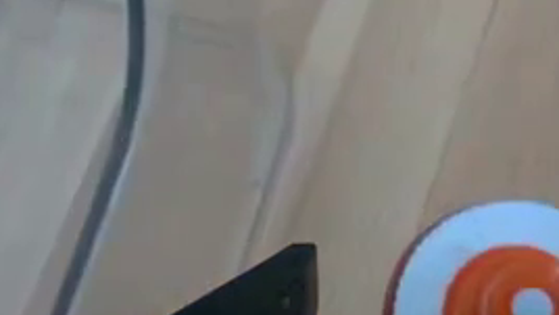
Looking through the camera, the spot at pixel (428, 172) is about 18.0 centimeters away.
Taking depth into account, the spot at pixel (382, 40) and the spot at pixel (549, 184) are 6.3 centimeters apart.
The spot at pixel (21, 297) is at a depth of 20.0 centimeters.
Weighing the spot at pixel (328, 59) against the spot at pixel (268, 274) for camera distance, the nearer is the spot at pixel (268, 274).
The distance separating the spot at pixel (21, 297) and the spot at pixel (428, 172) is roughly 11.7 centimeters.
In this image, the depth of the spot at pixel (509, 170) is roughly 17.5 centimeters.
The spot at pixel (549, 184) appears at a camera distance of 17.1 centimeters.
